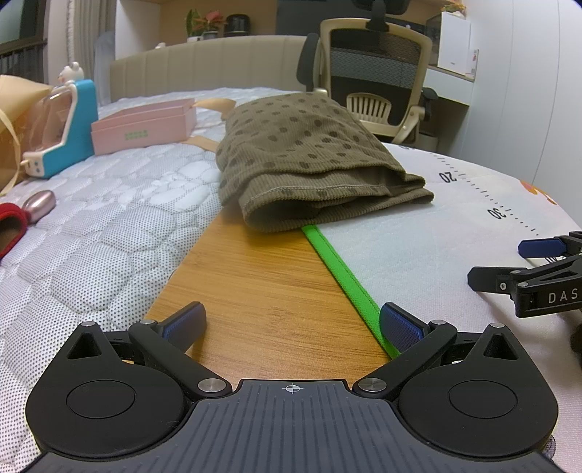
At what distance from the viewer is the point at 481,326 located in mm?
145

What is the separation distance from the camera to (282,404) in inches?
2.01

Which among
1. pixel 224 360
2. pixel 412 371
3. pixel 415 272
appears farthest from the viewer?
pixel 415 272

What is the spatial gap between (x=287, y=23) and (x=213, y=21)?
484 mm

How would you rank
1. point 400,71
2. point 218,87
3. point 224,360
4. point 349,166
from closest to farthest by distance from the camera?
point 224,360 → point 349,166 → point 400,71 → point 218,87

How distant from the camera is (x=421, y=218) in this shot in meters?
0.255

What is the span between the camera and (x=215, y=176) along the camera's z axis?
0.320 meters

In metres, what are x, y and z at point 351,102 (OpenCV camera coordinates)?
(0.256, -0.597, 1.045)

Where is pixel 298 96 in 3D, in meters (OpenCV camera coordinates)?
(0.010, -0.203, 0.344)

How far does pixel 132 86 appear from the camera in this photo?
1.358 m

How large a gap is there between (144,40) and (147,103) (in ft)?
3.470

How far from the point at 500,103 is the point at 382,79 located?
62.3 centimetres

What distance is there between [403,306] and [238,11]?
2.165m

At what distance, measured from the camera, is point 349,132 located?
0.308m

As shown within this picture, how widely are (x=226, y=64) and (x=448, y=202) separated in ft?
4.774

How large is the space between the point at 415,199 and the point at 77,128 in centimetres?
57.6

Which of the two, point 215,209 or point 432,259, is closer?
point 432,259

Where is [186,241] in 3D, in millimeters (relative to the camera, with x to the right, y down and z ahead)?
(-91, -1, 224)

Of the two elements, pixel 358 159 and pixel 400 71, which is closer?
pixel 358 159

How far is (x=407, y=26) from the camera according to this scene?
1360 millimetres

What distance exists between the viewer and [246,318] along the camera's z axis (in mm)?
156

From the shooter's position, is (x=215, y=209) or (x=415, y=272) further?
(x=215, y=209)

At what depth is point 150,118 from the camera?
409 millimetres
